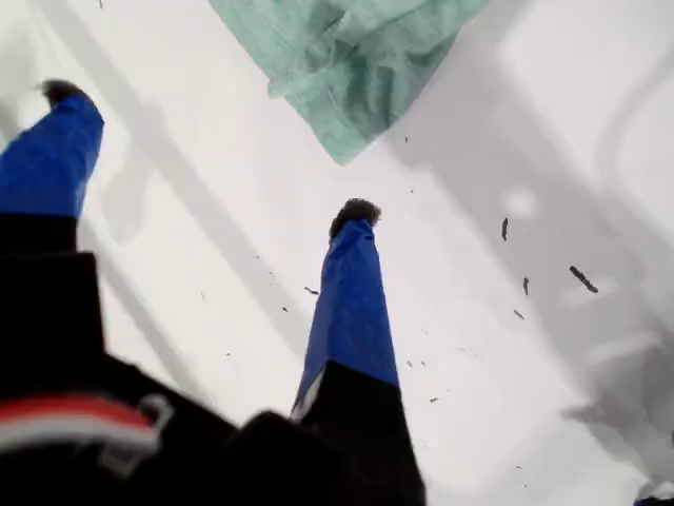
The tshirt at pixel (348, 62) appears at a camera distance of 25.8 cm.
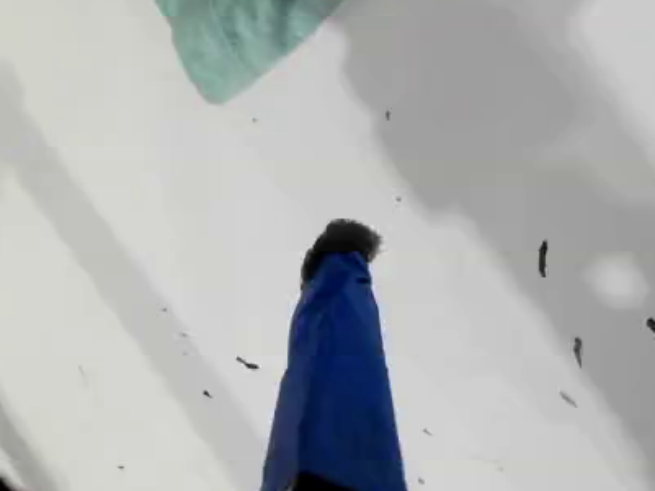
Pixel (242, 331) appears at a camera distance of 31.7 cm.
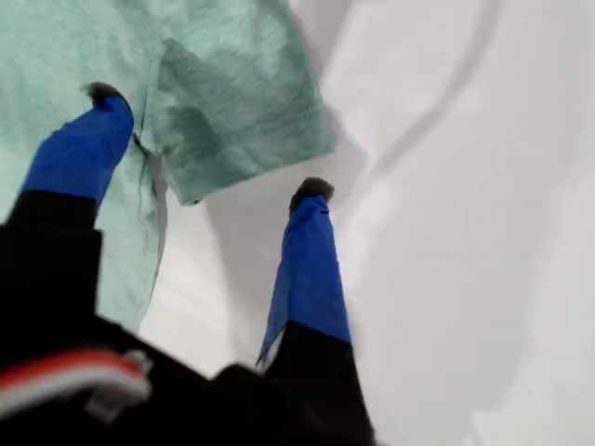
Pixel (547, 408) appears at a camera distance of 25.5 cm.
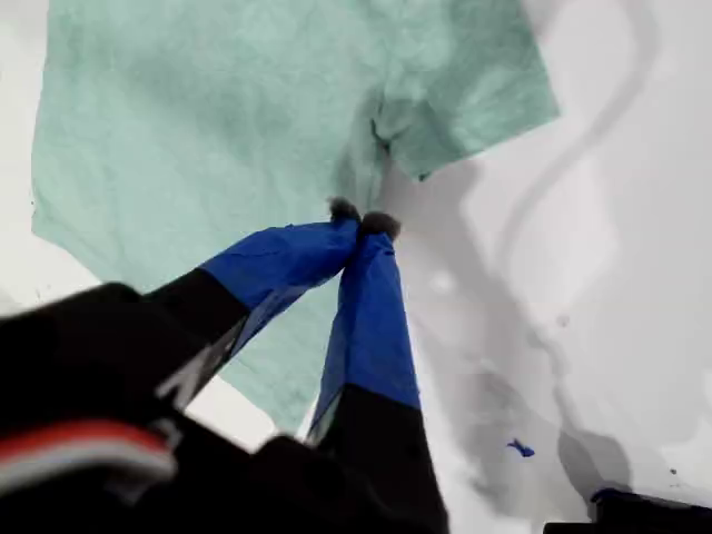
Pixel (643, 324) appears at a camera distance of 27.1 cm.
